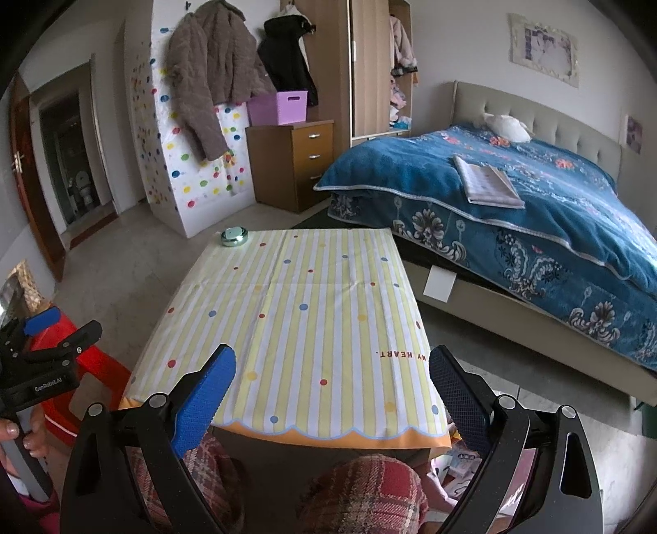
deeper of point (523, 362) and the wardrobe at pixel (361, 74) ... the wardrobe at pixel (361, 74)
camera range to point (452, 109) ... 6 ft
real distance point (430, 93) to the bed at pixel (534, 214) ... 7 ft
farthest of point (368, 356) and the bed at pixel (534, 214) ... the bed at pixel (534, 214)
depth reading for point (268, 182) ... 5 ft
